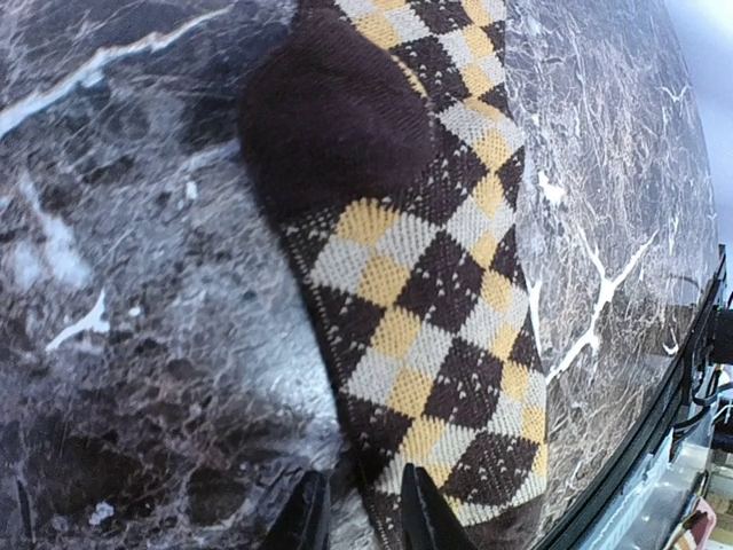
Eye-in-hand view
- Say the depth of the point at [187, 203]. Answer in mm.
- The point at [187, 203] sits about 78 mm away.
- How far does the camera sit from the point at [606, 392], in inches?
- It's about 7.0 in away.
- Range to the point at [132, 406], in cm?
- 7.3 cm, roughly.
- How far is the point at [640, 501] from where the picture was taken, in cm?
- I'd say 23.7 cm.
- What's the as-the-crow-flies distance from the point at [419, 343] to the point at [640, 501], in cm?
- Roughly 31.7 cm in a straight line.
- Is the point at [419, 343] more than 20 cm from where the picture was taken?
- No
